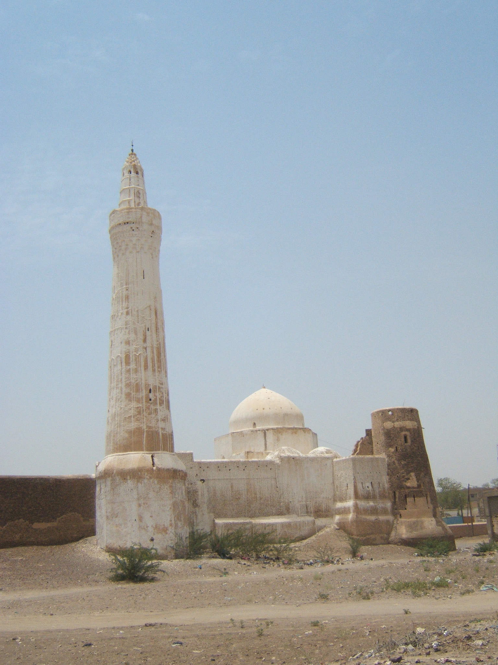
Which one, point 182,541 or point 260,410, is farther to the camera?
point 260,410

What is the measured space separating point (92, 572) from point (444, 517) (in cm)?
3072

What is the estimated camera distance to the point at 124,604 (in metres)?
12.2

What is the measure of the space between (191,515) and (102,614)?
9.59 m

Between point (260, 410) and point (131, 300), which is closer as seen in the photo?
point (131, 300)

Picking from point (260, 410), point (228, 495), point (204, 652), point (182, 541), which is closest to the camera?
point (204, 652)

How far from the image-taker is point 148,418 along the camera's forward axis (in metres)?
19.3

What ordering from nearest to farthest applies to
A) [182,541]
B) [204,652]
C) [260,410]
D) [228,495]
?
[204,652], [182,541], [228,495], [260,410]

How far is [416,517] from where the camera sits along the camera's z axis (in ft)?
75.7

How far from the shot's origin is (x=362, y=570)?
16.2 m

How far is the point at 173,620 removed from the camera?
10.3 m

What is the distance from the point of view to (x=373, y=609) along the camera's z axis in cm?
1062

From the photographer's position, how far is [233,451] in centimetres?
2702

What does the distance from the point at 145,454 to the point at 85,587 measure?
4.75 metres

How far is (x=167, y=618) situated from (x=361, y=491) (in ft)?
45.1

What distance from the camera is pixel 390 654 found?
24.4 ft

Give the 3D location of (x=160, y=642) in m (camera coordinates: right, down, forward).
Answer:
(-1.23, 4.32, 8.70)

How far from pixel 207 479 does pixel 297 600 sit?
386 inches

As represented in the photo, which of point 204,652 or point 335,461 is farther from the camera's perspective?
point 335,461

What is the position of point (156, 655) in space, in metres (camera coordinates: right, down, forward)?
(-1.19, 4.17, 8.06)

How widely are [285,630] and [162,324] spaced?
1291 cm

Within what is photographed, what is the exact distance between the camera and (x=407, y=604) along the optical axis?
11109mm

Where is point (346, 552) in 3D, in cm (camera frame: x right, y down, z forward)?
(330, 747, 2120)
